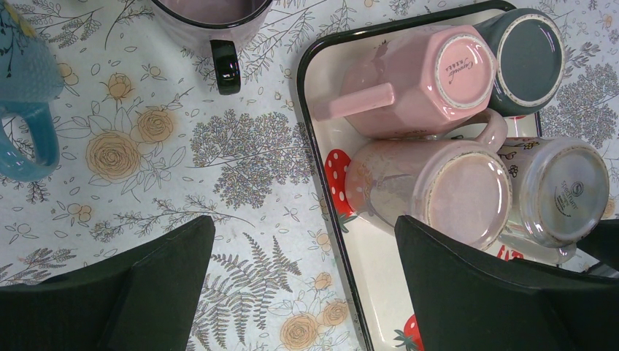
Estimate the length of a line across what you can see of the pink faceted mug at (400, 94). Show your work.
True span ≈ 12.2 cm
Endpoints: (348, 120), (491, 51)
Span in the image = √((491 - 348)² + (120 - 51)²) = 159 px
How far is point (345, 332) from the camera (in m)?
0.33
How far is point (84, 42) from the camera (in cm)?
23.8
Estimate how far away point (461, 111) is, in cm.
20.6
